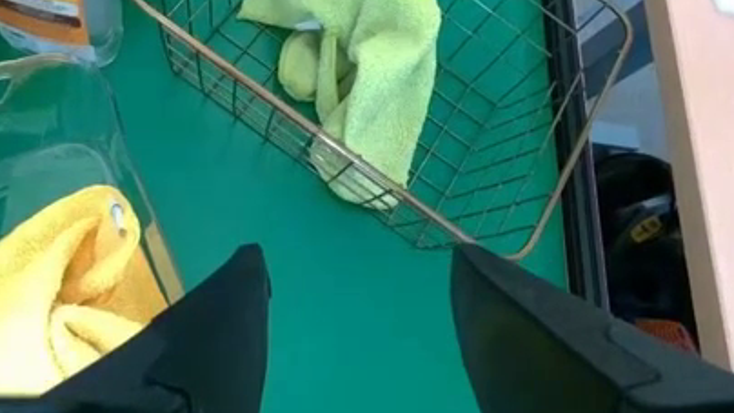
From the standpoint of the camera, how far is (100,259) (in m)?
0.336

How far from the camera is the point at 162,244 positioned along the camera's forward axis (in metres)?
0.401

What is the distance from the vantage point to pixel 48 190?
385 millimetres

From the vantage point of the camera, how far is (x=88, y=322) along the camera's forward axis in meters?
0.295

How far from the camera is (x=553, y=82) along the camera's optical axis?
56.0cm

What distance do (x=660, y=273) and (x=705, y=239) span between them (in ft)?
1.586

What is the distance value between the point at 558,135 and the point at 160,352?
0.526m

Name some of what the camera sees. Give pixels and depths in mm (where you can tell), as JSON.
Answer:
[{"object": "lime green towel", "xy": [355, 48], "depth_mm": 410}, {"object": "yellow towel", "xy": [48, 302], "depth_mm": 298}, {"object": "wire mesh basket", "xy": [427, 57]}]

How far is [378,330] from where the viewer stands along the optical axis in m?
0.443

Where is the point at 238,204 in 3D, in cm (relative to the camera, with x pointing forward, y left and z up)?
(43.1, 9.6, 0.1)

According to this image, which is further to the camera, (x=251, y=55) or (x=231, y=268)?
(x=251, y=55)

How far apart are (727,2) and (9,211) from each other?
27.86 inches

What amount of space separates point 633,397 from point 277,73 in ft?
1.426

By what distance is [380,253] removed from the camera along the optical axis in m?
0.459

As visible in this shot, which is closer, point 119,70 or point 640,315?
point 119,70

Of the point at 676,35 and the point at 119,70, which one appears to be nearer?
the point at 119,70

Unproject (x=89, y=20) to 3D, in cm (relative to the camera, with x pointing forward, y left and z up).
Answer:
(35.7, 17.9, 11.9)

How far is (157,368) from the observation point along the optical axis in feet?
0.202
